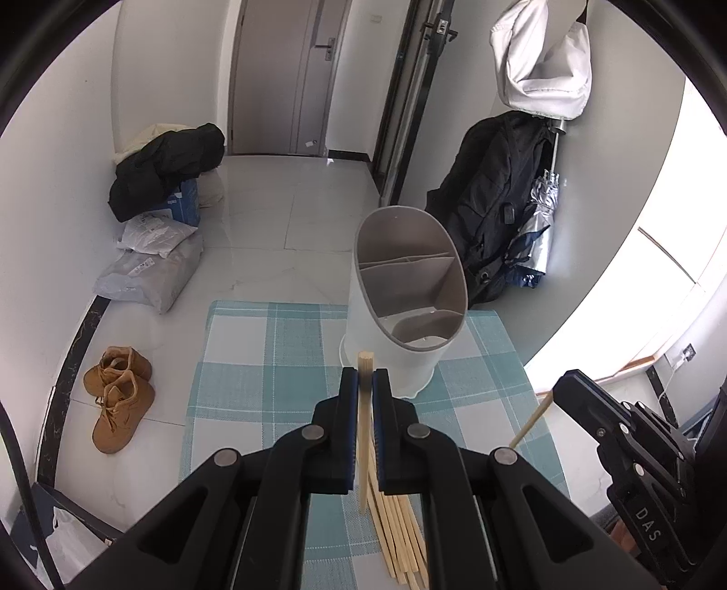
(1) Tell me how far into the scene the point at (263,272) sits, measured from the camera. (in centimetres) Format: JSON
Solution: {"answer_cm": 104.1}
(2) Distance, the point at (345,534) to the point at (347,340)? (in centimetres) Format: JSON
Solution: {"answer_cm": 19.9}
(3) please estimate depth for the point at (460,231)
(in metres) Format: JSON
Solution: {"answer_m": 0.496}
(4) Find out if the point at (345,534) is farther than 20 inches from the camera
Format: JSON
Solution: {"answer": false}
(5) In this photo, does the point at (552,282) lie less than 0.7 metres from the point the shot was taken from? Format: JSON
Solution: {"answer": true}
